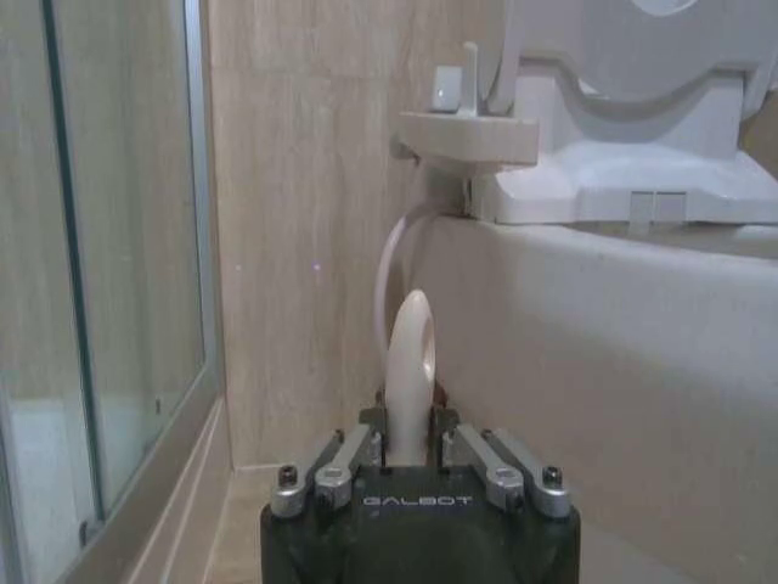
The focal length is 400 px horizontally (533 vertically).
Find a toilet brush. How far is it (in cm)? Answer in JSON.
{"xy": [412, 372], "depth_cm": 19.9}
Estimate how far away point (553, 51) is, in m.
0.447
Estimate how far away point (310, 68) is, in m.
0.720
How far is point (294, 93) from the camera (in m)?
0.717
